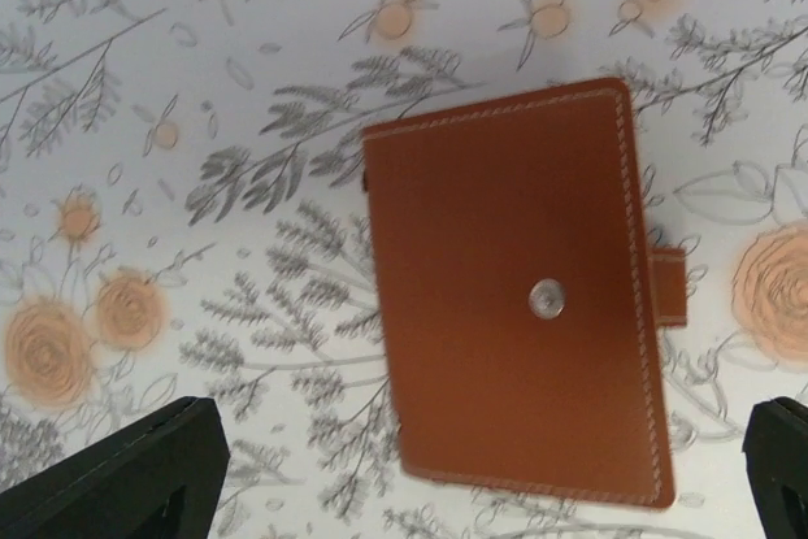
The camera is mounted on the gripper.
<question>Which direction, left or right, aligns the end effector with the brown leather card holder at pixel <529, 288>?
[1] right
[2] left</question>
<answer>[1]</answer>
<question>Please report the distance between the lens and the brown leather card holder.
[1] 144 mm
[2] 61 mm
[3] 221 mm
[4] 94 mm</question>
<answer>[1]</answer>
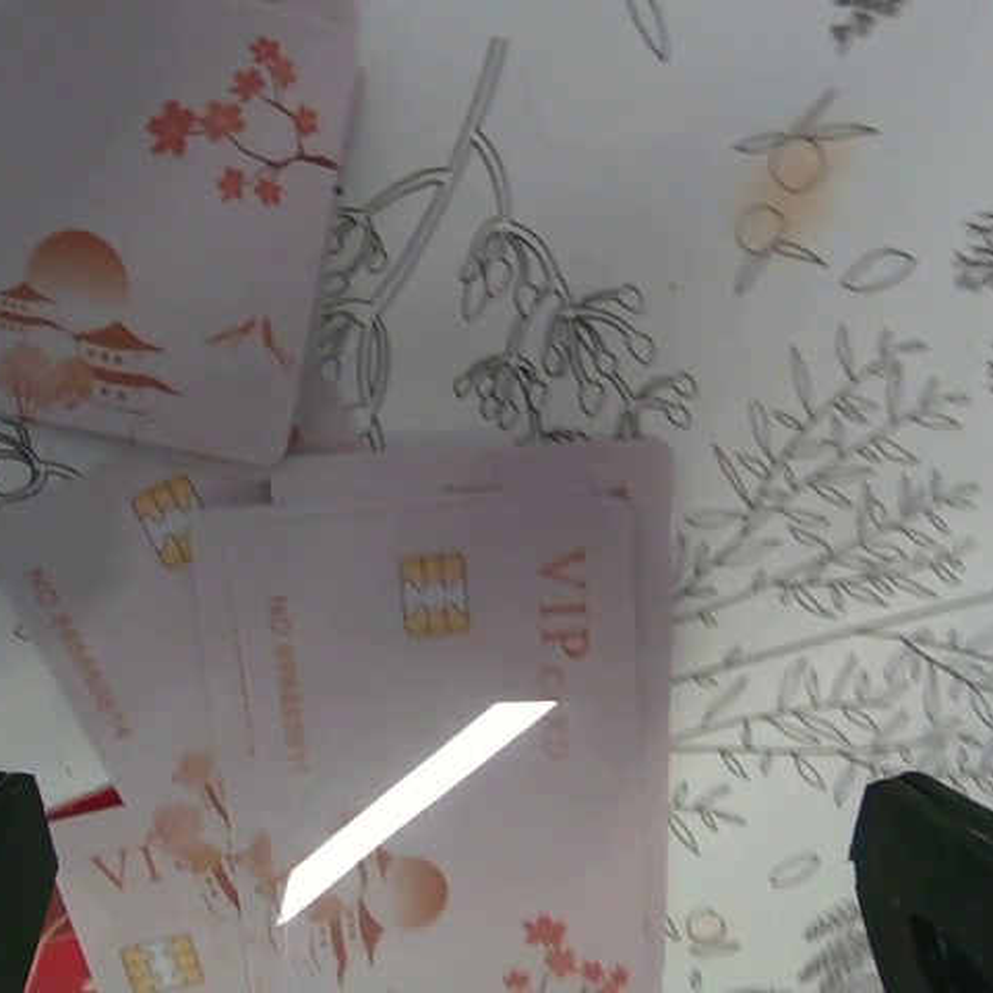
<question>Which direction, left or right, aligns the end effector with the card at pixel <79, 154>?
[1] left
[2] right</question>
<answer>[1]</answer>
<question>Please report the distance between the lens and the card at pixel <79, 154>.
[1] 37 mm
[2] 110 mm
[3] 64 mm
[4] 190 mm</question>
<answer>[2]</answer>
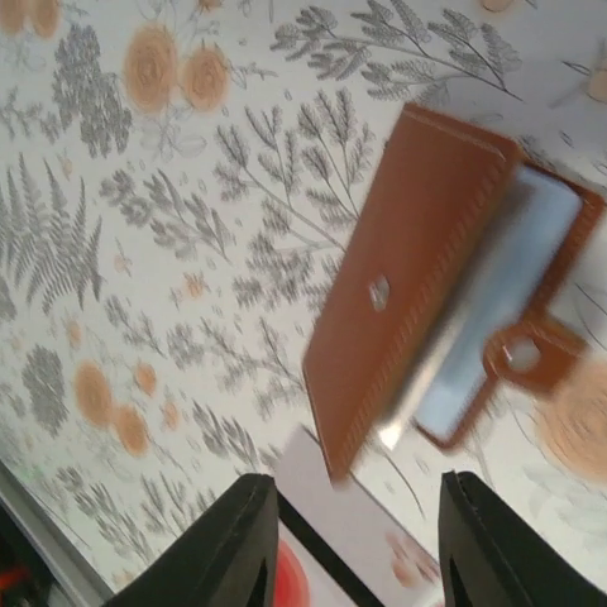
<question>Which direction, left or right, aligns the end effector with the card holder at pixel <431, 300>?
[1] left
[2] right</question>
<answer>[2]</answer>
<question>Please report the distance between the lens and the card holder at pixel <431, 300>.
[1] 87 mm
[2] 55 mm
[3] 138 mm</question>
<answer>[3]</answer>
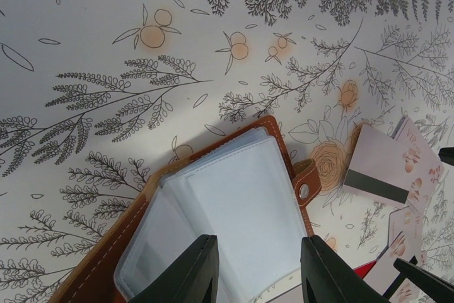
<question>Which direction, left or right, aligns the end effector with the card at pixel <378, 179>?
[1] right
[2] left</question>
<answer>[1]</answer>
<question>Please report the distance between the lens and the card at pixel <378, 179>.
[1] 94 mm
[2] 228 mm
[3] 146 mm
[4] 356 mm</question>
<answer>[2]</answer>
